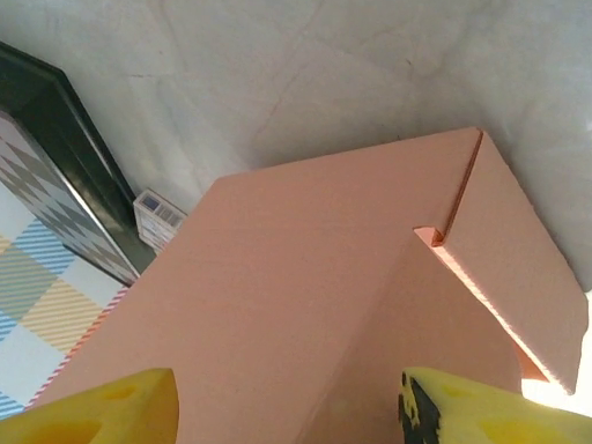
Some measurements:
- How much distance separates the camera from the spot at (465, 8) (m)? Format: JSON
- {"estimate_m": 0.120}
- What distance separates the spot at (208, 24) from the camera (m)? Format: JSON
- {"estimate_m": 0.176}
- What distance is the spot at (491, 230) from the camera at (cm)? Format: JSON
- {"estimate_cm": 14.0}
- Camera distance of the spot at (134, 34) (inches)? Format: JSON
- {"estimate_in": 8.1}
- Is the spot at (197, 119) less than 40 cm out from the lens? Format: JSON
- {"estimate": true}
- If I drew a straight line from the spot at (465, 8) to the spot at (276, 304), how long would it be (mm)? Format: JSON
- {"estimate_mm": 96}
